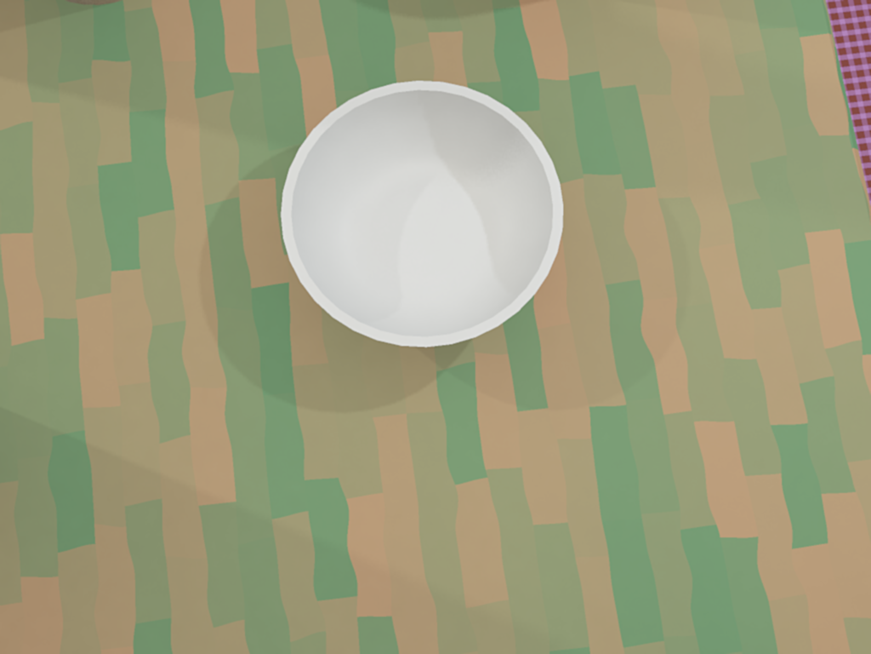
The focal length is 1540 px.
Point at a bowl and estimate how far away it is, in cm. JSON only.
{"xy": [422, 214], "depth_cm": 48.0}
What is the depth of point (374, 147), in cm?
48.0
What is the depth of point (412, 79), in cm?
49.7
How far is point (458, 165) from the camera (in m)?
0.483
